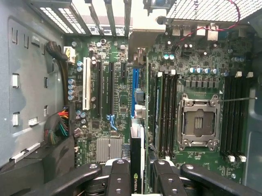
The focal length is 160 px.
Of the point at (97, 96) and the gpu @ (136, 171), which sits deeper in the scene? The point at (97, 96) sits farther back.
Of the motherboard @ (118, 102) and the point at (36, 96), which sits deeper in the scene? The motherboard @ (118, 102) sits farther back.
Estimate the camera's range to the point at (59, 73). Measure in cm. Around 26 centimeters.
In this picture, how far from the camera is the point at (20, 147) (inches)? The point at (20, 147) sits about 7 inches away.
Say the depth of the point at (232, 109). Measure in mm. I'd say 286 millimeters.
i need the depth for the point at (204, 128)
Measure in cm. Roughly 29 centimeters.
